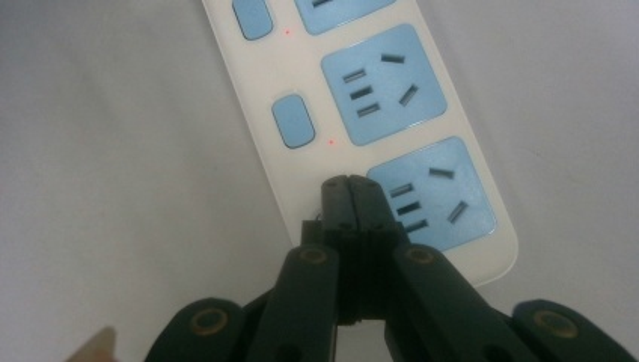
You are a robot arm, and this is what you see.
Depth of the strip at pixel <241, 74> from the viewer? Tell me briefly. The depth is 11.6cm.
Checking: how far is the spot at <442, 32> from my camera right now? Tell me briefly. Roughly 13.8cm.
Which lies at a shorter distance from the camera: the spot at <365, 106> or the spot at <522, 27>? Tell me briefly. That would be the spot at <365, 106>.
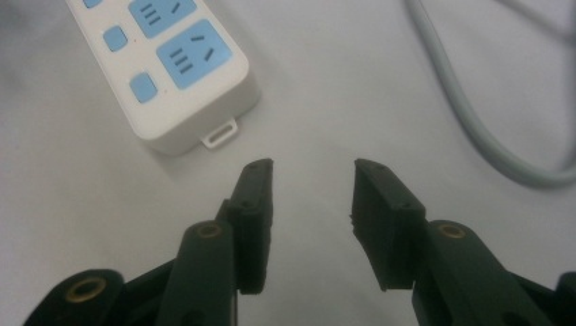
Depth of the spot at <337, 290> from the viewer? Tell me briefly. The depth is 14.2cm.
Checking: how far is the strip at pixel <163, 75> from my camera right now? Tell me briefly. Roughly 15.8cm.
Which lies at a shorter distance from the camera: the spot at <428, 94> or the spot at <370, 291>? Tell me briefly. That would be the spot at <370, 291>.
